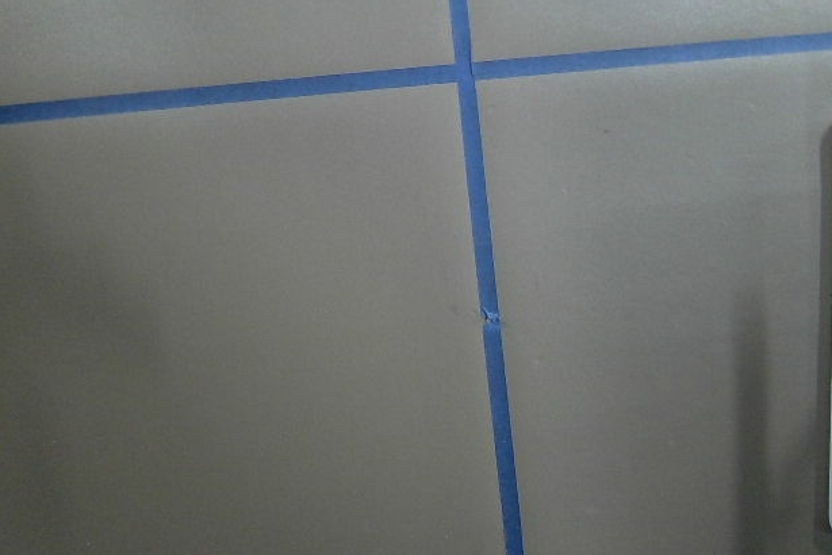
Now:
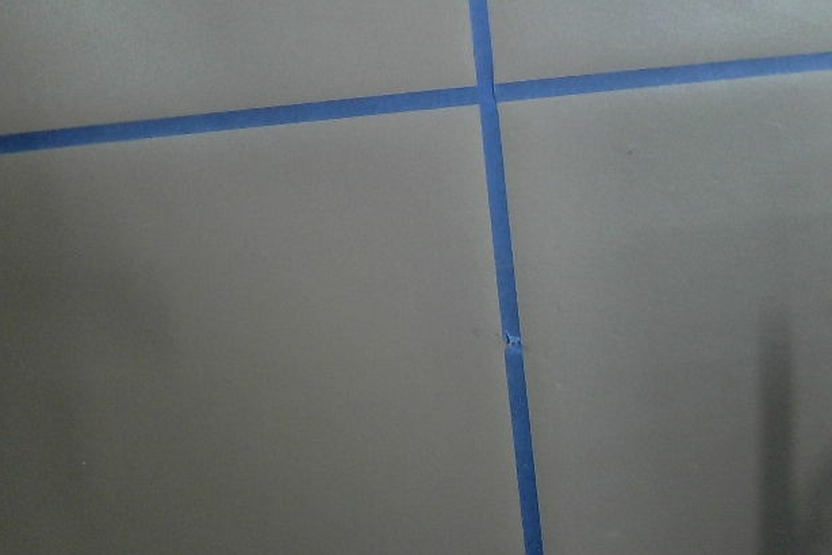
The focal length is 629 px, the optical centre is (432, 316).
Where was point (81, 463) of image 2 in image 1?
[52, 443]
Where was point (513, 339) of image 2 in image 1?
[491, 315]
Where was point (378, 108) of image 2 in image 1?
[356, 85]
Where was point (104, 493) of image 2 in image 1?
[76, 473]
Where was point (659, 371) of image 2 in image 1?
[636, 348]
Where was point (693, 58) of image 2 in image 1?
[667, 39]
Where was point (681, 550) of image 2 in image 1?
[658, 526]
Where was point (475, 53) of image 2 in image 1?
[453, 31]
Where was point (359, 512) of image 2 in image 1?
[336, 491]
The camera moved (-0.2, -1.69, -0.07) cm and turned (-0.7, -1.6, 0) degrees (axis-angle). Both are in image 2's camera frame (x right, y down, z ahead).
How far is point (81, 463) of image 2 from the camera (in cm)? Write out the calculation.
Same point in image 1: (52, 443)
Lens distortion: small
Without the rotation = (52, 443) rotated by (0.7, 1.6, 0) degrees = (76, 433)
Parallax in y = 433 - 463 = -30 px
Pixels from centre = 433 - 316 = 117 px
Depth = (focal length · move down - pixels from centre · move ahead) / parallax = (629 · (-1.69) - 117 · (-0.07)) / (-30) = (-1063.01 - (-8.19)) / (-30) = -1054.82 / (-30) = 35.2 cm
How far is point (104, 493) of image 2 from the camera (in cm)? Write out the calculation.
Same point in image 1: (76, 473)
Lens distortion: small
Without the rotation = (76, 473) rotated by (0.7, 1.6, 0) degrees = (100, 463)
Parallax in y = 463 - 493 = -30 px
Pixels from centre = 463 - 316 = 147 px
Depth = (focal length · move down - pixels from centre · move ahead) / parallax = (629 · (-1.69) - 147 · (-0.07)) / (-30) = (-1063.01 - (-10.29)) / (-30) = -1052.72 / (-30) = 35.1 cm
